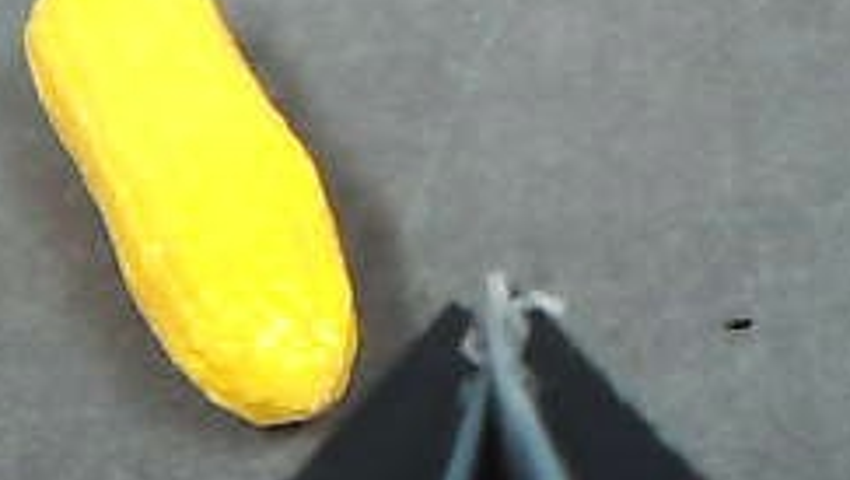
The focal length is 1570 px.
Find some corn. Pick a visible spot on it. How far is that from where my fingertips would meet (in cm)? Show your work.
Where the fingertips would meet: pixel (505, 337), depth ≈ 13.4 cm
Corn: pixel (190, 183), depth ≈ 28.3 cm
Ahead = object depth - fingertip depth = 28.3 - 13.4 = 14.9 cm
Right of the fingertips ≈ -5.7 cm
Down from the fingertips ≈ 0.1 cm
Straight-line distance = √(ahead² + right² + down²) = √(14.9² + (-5.7)² + 0.1²) = 16.0 cm
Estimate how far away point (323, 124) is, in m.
0.35
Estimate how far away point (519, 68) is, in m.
0.37
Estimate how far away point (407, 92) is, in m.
0.36
